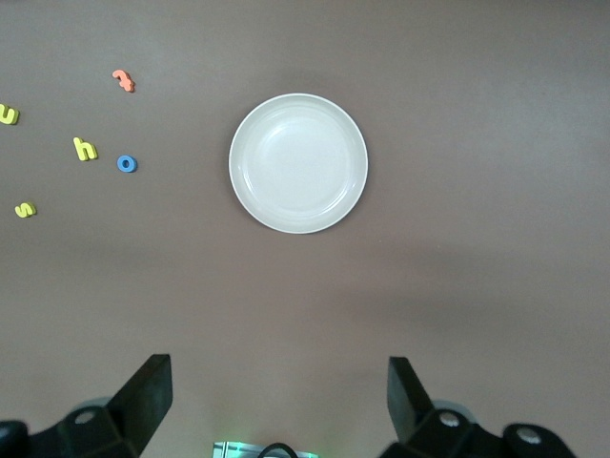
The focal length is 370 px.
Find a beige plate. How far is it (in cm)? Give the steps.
Position in the image: (298, 163)
Edges: (298, 93), (298, 234)
Size in the image = 234 - 93 = 141 px
Actual size ≈ 20.0 cm
Distance = focal length * actual size / size in the image = 370 * 20.0 / 141 = 52.5 cm
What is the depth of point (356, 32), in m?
0.509
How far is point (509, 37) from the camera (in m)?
0.511
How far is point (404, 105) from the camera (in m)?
0.532
